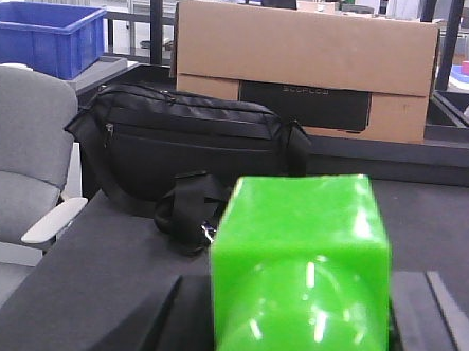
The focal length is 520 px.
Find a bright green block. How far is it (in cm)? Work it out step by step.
Position in the image: (302, 250)
Endpoints: (214, 305), (388, 305)
Size in pixels = 388 - 214 = 174 px
Physical size ≈ 2.9 cm
Distance from the camera = focal length × physical size / size in pixels = 520 × 2.9 / 174 = 8.7 cm
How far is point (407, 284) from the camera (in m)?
0.10
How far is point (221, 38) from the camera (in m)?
0.89
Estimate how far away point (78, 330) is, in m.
0.52
